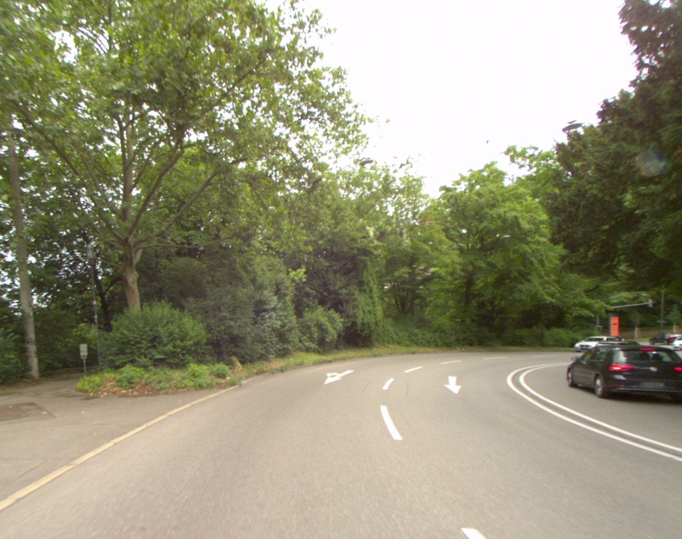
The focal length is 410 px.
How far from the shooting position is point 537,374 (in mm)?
20092

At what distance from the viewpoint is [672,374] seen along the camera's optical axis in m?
11.1

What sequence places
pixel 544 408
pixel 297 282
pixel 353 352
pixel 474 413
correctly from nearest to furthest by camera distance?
pixel 474 413, pixel 544 408, pixel 297 282, pixel 353 352

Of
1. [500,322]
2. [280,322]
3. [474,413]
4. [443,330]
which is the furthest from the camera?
[500,322]

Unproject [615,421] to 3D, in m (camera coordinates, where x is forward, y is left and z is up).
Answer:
(9.42, -5.42, -3.17)

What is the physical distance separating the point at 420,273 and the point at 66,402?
29.6 meters

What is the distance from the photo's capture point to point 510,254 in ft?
117

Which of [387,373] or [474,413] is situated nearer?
[474,413]

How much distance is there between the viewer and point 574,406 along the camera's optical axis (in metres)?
11.4

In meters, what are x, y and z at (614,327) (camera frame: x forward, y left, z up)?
(82.49, -45.43, -10.84)

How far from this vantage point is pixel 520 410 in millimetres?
10459

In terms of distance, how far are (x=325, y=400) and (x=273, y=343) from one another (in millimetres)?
6864

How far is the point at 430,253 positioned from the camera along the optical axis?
31.3 metres

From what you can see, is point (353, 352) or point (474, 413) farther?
point (353, 352)

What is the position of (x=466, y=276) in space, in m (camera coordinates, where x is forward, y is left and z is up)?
(37.13, -9.67, -0.83)

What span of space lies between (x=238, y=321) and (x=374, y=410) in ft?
23.8

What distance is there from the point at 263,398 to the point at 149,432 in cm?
424

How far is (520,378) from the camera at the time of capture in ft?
59.4

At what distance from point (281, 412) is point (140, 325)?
6056mm

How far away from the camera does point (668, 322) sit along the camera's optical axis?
272 ft

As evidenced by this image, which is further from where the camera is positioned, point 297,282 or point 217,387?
point 297,282

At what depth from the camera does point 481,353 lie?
110 feet

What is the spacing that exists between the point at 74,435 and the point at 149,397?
382 cm
